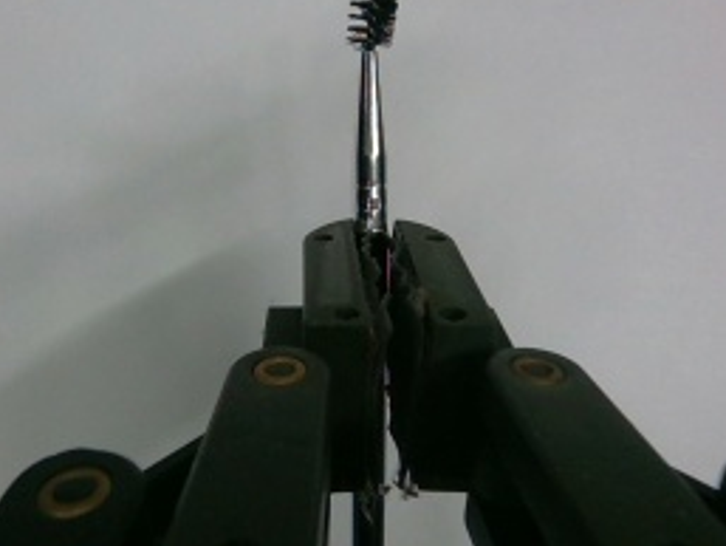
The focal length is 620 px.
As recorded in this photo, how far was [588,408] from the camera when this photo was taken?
0.07m

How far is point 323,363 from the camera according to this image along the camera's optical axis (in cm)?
7.5

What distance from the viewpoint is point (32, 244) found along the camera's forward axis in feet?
0.51

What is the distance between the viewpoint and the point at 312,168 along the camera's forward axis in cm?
17.2

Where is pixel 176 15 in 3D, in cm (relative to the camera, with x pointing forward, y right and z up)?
(17.8, -5.6, 7.7)

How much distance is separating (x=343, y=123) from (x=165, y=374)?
0.281ft

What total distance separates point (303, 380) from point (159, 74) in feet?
0.44

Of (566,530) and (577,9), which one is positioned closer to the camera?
(566,530)

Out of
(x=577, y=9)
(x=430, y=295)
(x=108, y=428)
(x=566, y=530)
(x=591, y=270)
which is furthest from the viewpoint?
(x=577, y=9)

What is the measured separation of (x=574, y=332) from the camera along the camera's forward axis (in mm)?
172

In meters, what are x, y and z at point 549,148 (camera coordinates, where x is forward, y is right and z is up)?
(0.185, 0.055, 0.037)

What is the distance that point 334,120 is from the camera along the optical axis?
177 millimetres

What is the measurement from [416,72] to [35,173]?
113 millimetres

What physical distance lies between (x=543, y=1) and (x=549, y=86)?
31mm

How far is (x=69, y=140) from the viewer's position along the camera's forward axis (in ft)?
0.54

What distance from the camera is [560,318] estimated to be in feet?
0.56

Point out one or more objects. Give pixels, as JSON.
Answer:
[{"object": "thin brush", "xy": [377, 1]}]

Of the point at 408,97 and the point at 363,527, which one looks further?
the point at 408,97
